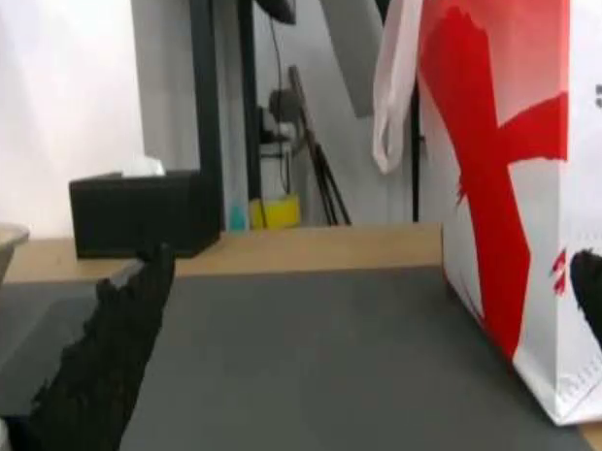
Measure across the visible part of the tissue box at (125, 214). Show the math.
Physical size ~ 22.3 cm
Edges: (72, 214), (219, 214)
Size in the image = 219 - 72 = 147 px
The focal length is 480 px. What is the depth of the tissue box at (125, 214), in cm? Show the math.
Depth = focal length * physical size / size in the image = 480 * 22.3 / 147 = 72.8 cm
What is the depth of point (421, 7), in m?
0.335
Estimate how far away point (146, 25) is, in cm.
88.7
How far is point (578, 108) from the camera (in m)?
0.282
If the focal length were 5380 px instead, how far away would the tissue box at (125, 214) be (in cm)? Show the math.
Depth = focal length * physical size / size in the image = 5380 * 22.3 / 147 = 816.1 cm
